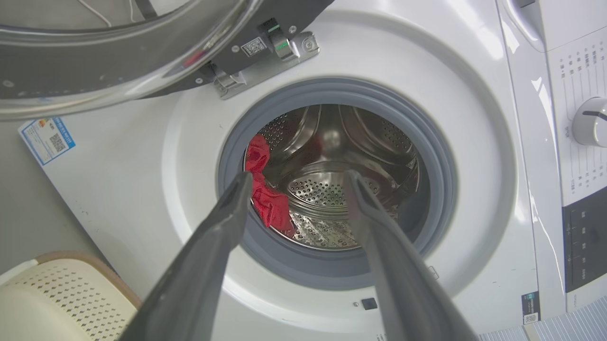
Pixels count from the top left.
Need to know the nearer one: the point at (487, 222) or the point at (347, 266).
The point at (487, 222)
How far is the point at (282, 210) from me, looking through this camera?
Approx. 0.507 m
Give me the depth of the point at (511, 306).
Approx. 0.330 m
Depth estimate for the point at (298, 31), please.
Approx. 0.230 m
